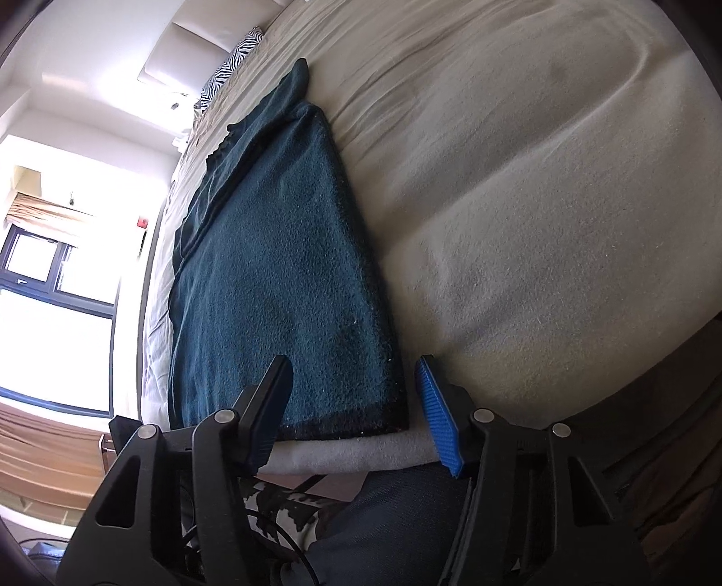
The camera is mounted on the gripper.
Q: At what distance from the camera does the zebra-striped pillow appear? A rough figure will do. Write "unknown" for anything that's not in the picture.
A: 45 in.
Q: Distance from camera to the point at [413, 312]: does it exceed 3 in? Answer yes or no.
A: Yes.
